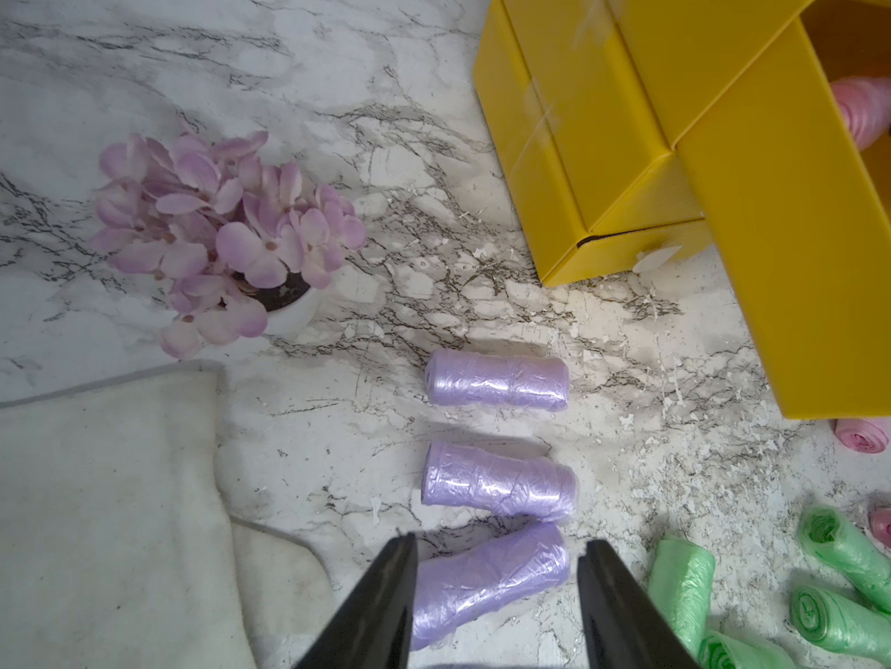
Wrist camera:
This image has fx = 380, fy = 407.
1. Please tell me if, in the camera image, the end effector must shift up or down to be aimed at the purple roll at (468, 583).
down
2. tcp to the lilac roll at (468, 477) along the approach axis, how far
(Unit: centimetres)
10.8 centimeters
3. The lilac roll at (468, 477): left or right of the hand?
left
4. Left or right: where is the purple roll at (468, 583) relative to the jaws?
left
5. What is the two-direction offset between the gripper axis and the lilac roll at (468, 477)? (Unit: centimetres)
left by 1.6 centimeters, then down by 8.6 centimeters
